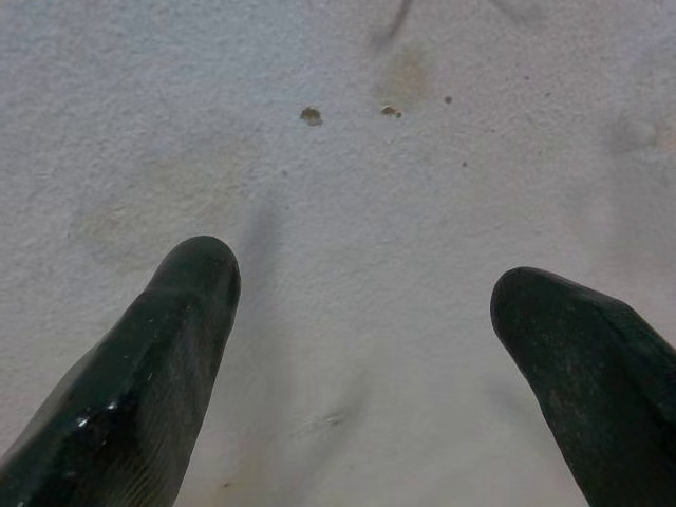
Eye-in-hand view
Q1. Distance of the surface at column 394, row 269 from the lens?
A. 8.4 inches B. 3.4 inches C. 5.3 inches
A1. A. 8.4 inches

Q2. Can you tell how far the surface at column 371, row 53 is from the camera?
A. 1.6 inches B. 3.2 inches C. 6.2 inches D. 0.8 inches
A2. C. 6.2 inches

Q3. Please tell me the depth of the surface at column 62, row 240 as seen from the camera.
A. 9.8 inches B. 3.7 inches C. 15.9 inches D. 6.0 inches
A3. D. 6.0 inches

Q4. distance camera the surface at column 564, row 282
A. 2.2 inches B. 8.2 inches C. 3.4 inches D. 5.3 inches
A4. C. 3.4 inches

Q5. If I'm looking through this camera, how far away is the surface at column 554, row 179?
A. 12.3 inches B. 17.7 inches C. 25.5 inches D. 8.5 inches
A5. D. 8.5 inches

